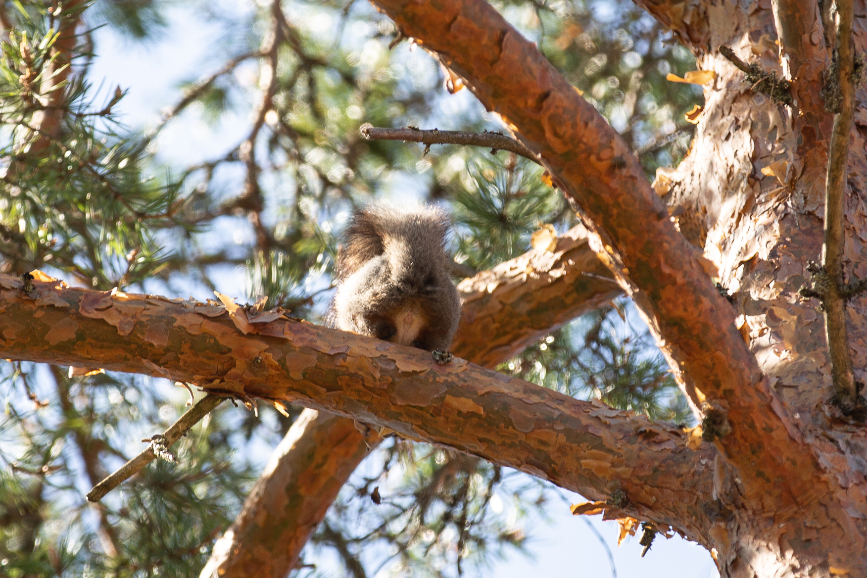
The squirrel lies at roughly 1.3 metres from the camera.
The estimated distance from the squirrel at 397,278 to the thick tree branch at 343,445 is 0.2 metres.
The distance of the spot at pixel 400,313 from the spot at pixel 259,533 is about 0.3 metres.
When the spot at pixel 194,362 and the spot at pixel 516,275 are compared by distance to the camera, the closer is the spot at pixel 194,362.
